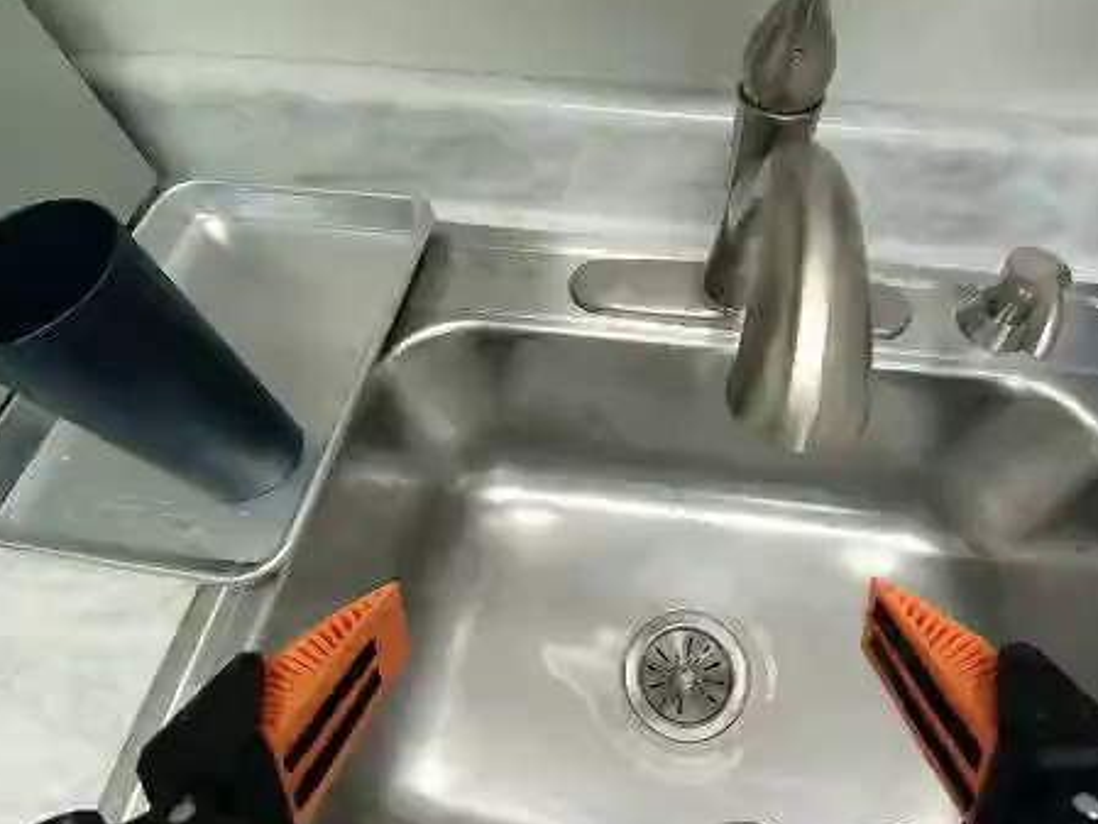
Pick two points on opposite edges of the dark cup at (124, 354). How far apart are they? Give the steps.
Actual size ~ 8.2 cm
Edges: (83, 427), (167, 280)
Size in pixels = sqrt((167 - 83)**2 + (427 - 280)**2) = 169 px
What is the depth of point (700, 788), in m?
0.494
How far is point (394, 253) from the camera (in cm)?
47.4
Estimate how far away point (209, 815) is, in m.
0.103
